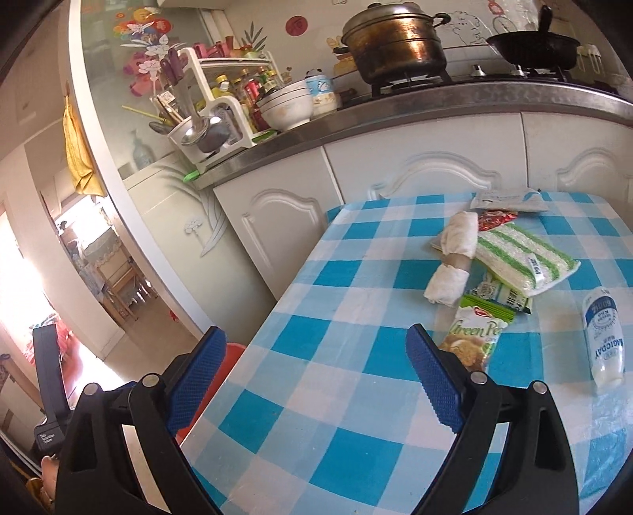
**between pixel (340, 438) and pixel (497, 229) which is further from camera**
Pixel (497, 229)

**Please determine how far apart pixel (454, 240) and pixel (497, 229) are.**
87 millimeters

**Less than 580 millimeters from the camera: is that where pixel (238, 290) is? Answer yes or no.**
No

**Give me the depth of pixel (383, 279).**
298 millimeters

**Does pixel (366, 315) appear deeper in the image than pixel (386, 82)? Answer yes or no.**
No

**How far away from the viewer does pixel (454, 240) sit?**
215 millimeters

